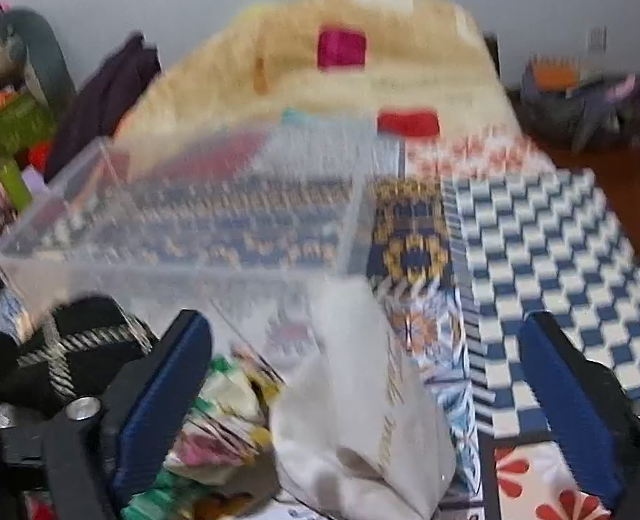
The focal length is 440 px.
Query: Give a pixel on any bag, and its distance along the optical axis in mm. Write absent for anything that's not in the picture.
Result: (590, 101), 1101 mm
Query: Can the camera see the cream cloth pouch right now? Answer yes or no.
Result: Yes
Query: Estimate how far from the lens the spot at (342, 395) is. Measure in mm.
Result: 155
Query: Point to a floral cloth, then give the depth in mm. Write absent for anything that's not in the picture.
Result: (218, 417), 177 mm
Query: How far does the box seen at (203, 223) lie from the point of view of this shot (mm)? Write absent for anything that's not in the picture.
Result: 366
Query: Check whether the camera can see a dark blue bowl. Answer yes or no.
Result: No
